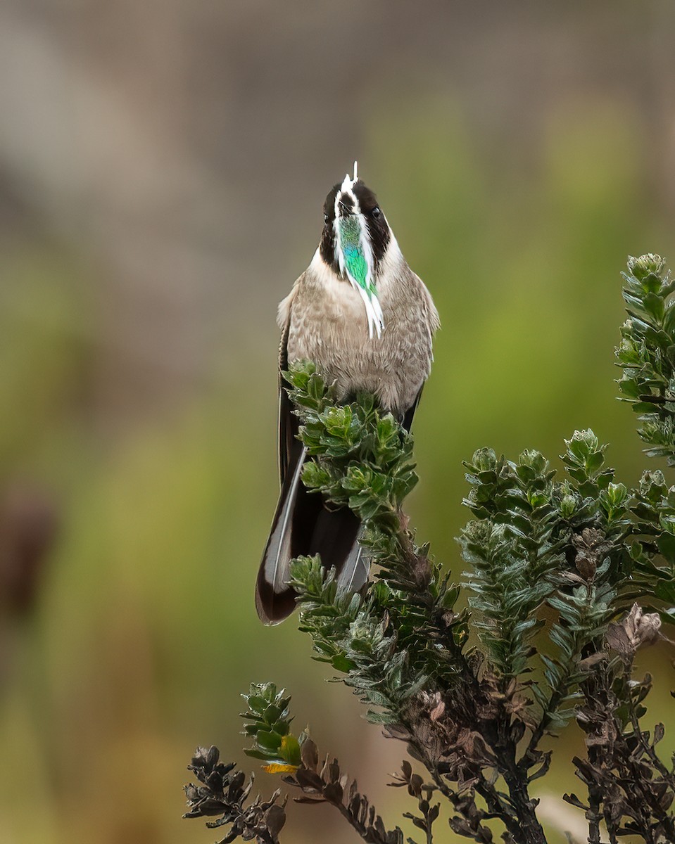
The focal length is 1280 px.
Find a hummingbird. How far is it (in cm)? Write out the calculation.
Position in the image: (350, 354)
Endpoints: (279, 621), (357, 165)
Size in the image = sqrt((357 - 279)^2 + (621 - 165)^2) = 463 px
Actual size ≈ 9.8 cm
Depth = focal length * actual size / size in the image = 1280 * 9.8 / 463 = 27.1 cm
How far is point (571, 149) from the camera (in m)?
0.359
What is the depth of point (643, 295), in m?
0.186
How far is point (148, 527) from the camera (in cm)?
35.2
